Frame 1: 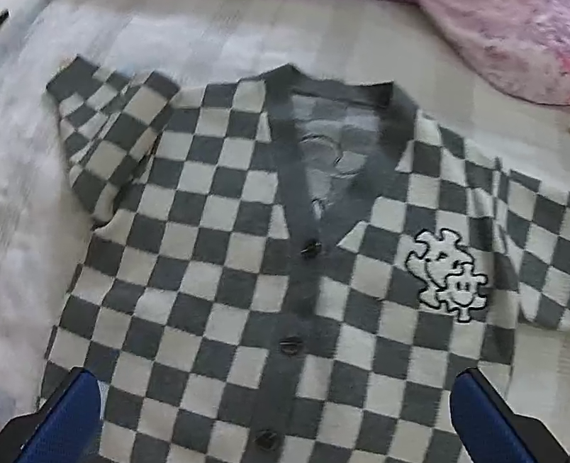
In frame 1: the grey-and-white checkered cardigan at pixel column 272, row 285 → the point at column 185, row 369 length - 15 centimeters
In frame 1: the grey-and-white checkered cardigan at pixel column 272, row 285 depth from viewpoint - 56 centimeters
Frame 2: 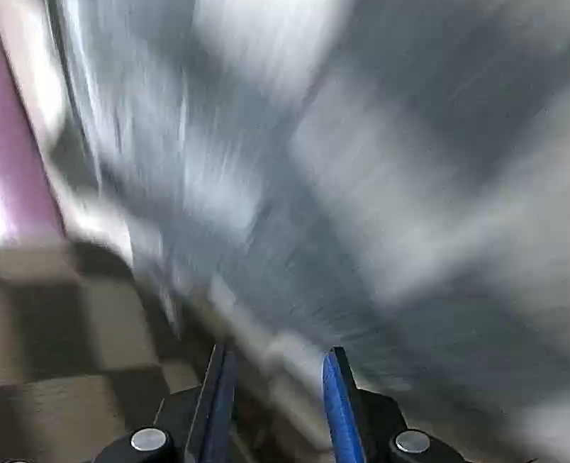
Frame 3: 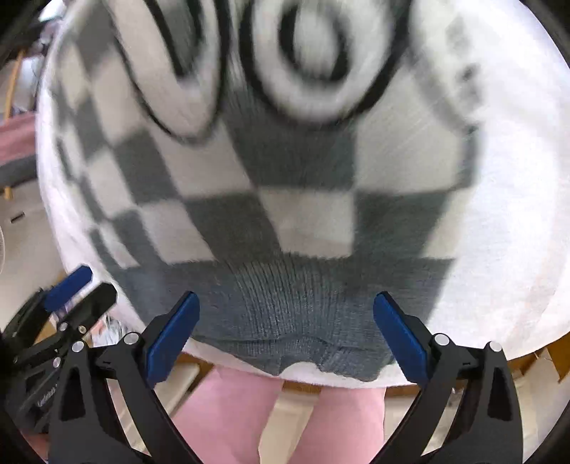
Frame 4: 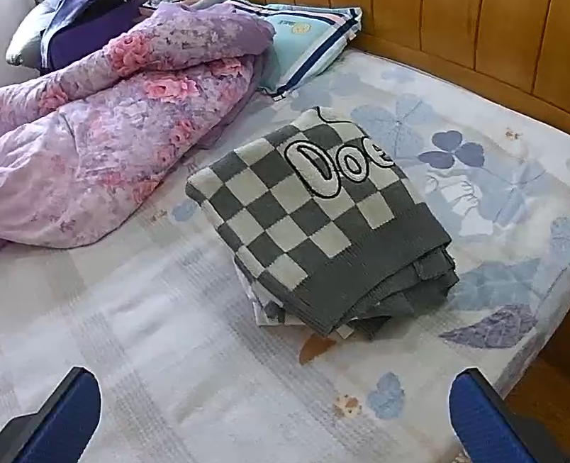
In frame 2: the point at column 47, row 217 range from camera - 72 centimeters
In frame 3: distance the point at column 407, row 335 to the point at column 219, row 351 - 25 centimeters
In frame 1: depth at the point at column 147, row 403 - 50 centimeters
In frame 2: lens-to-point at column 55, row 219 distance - 73 centimeters
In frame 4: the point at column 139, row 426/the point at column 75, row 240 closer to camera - the point at column 139, row 426
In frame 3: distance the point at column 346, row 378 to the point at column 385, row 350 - 7 centimeters
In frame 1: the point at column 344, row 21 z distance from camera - 78 centimeters
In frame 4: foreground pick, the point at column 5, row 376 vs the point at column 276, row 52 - the point at column 5, row 376
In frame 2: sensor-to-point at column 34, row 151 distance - 60 centimeters
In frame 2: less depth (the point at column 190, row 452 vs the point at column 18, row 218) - the point at column 190, row 452
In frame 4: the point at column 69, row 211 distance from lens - 82 centimeters
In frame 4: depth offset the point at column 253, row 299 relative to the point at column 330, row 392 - 9 centimeters
